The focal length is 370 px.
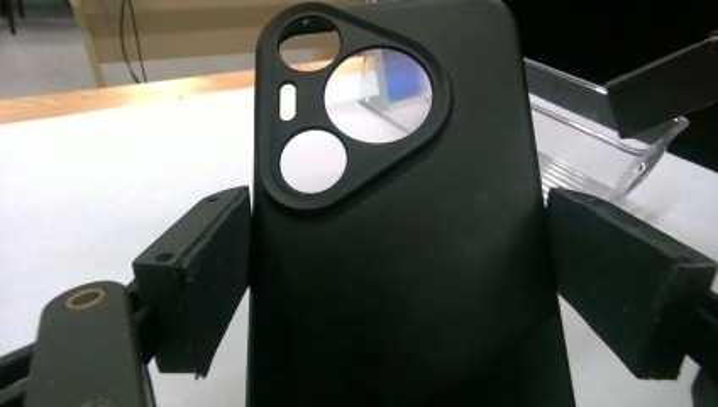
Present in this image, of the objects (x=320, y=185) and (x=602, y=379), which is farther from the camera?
(x=320, y=185)

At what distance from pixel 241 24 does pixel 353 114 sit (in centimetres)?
124.2

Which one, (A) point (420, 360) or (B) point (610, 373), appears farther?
(B) point (610, 373)

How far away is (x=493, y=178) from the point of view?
9.4 centimetres

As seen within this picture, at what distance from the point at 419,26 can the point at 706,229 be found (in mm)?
311

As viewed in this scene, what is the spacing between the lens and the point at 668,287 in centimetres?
6.3

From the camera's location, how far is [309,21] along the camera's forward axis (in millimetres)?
108

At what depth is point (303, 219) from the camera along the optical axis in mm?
94

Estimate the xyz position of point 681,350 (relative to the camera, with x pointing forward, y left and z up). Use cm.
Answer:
(6.6, -5.9, -2.7)

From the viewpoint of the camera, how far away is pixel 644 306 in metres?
0.07

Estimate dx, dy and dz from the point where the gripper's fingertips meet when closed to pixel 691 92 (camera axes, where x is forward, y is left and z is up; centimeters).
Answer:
(2.8, -11.8, 4.9)

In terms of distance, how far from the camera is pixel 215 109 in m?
0.35

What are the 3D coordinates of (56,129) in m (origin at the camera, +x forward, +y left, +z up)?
(0.291, 0.240, 0.058)

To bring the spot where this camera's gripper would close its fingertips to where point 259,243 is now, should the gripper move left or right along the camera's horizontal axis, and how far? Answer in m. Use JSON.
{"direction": "left", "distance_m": 0.036}

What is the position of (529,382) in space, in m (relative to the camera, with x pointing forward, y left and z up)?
(0.085, -0.040, -0.042)

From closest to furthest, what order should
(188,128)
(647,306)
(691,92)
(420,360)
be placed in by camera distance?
1. (647,306)
2. (420,360)
3. (691,92)
4. (188,128)

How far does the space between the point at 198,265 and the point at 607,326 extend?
3.31 inches

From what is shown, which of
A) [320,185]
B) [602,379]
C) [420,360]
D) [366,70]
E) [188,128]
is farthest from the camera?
[366,70]

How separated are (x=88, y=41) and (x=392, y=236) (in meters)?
1.50

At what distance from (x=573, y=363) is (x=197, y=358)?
182mm

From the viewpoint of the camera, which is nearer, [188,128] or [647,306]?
[647,306]

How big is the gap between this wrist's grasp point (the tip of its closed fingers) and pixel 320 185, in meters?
0.16

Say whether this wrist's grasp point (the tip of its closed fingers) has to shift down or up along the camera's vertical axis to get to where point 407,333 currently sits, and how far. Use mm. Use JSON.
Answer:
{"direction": "down", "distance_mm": 25}

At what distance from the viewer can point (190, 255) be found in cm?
6.8

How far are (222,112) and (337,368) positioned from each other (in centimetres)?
30.9

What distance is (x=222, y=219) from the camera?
0.266ft

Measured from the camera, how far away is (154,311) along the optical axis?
0.214ft
